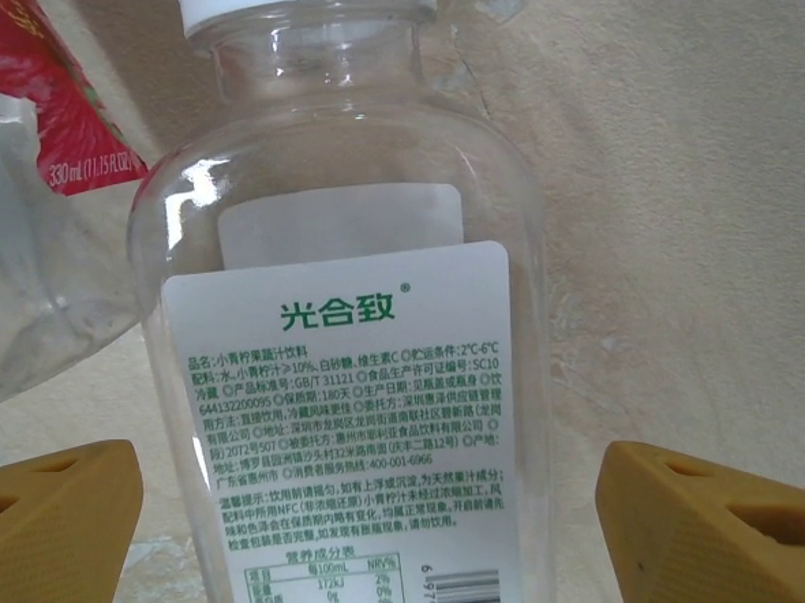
Q: Camera's view: is leftward or rightward the way to push the white label at x=341, y=358 so it ends up touching the red-label bottle at x=41, y=98?
A: leftward
Q: Turned a quarter turn counterclockwise, would the white label at x=341, y=358 sit above the red-label bottle at x=41, y=98 in the picture?
A: yes
